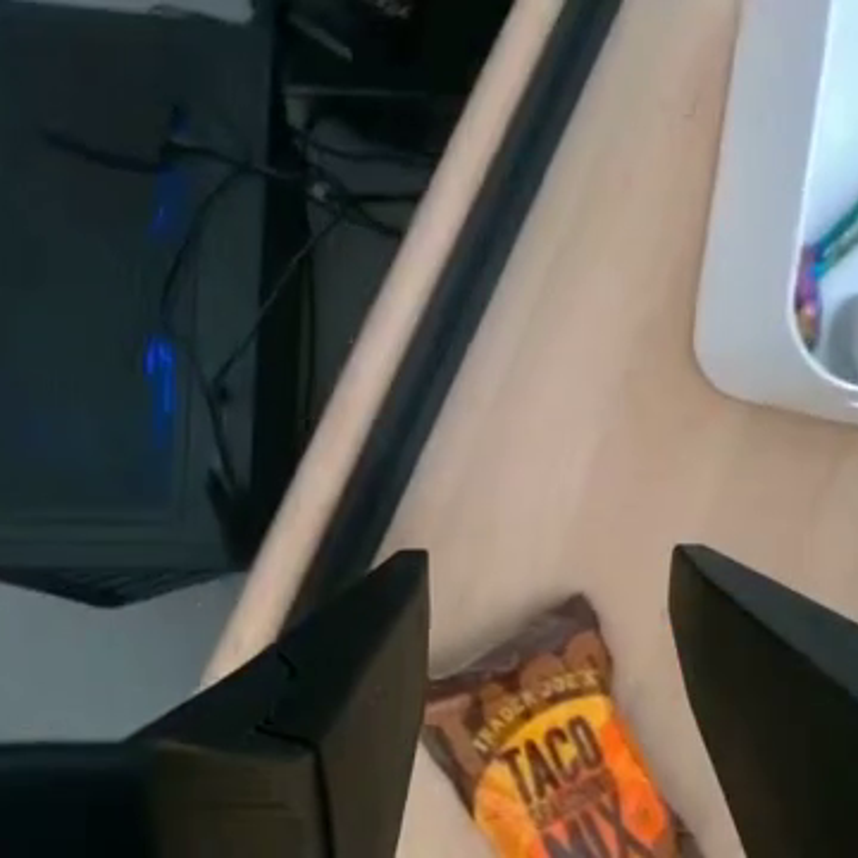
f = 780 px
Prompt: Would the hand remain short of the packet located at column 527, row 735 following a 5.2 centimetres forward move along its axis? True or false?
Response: true

